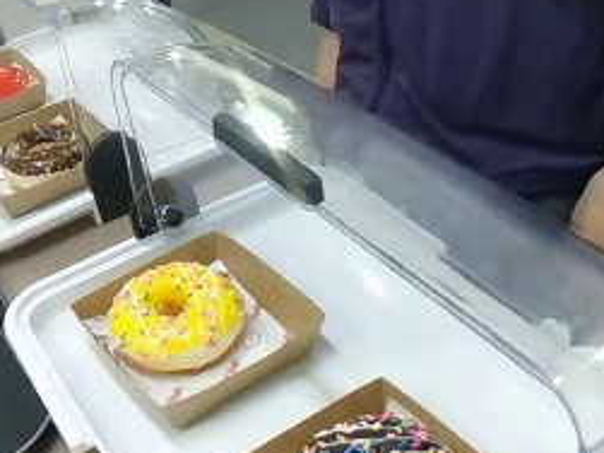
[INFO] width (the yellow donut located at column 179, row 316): 9.4 centimeters
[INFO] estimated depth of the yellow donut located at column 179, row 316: 58.5 centimeters
